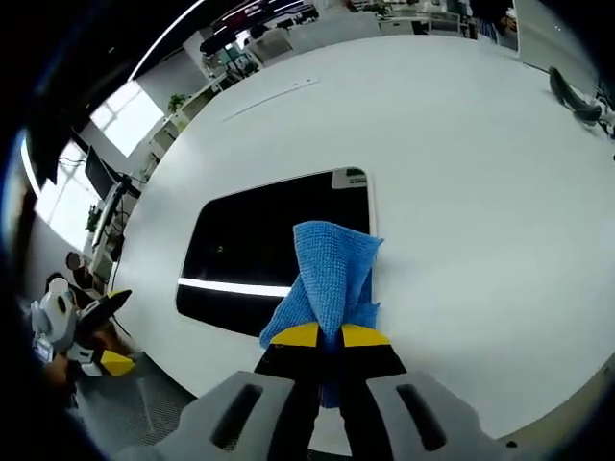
Prompt: closer to camera: the spot at (283, 105) or the blue cloth near (329, 268)? Answer in a sentence.
Response: When the spot at (283, 105) and the blue cloth near (329, 268) are compared by distance to the camera, the closer is the blue cloth near (329, 268).

Prompt: closer to camera: the spot at (240, 361) or the spot at (489, 240)? Answer in a sentence.
Response: When the spot at (240, 361) and the spot at (489, 240) are compared by distance to the camera, the closer is the spot at (489, 240).

Prompt: closer to camera: the spot at (160, 279) or the spot at (211, 367)? Answer in a sentence.
Response: When the spot at (160, 279) and the spot at (211, 367) are compared by distance to the camera, the closer is the spot at (211, 367).

